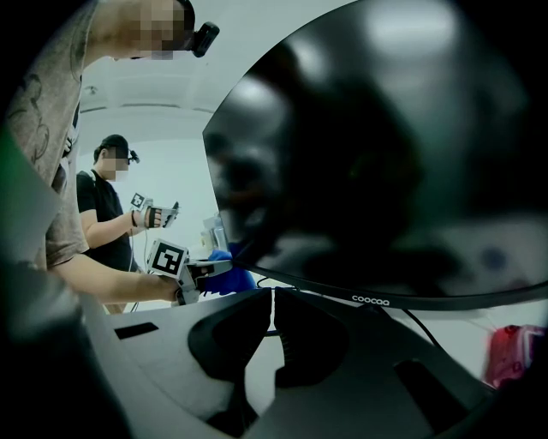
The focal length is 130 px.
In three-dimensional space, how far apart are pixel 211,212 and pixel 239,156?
The distance separating pixel 211,212 and pixel 239,156 is roughly 207.2 centimetres.
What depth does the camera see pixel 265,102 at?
The distance between the lens and pixel 265,102 is 13.4 centimetres.
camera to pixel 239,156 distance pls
Pixel 239,156 has a depth from the camera of 19.9 centimetres.
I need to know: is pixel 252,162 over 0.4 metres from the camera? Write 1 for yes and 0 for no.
0
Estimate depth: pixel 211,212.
From the lens, pixel 211,212 is about 202.5 centimetres away.
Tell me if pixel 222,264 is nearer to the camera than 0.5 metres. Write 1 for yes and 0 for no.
1
